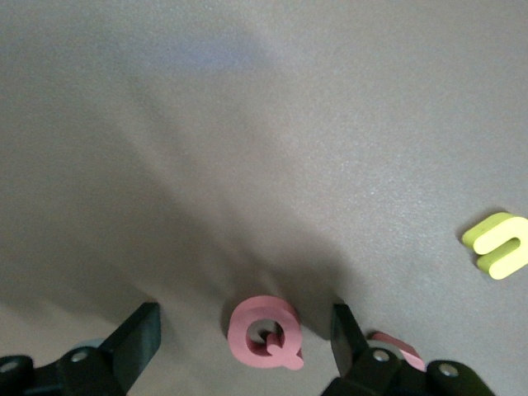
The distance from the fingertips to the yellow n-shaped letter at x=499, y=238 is 0.121 metres.
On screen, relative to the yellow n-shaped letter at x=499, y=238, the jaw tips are lower.
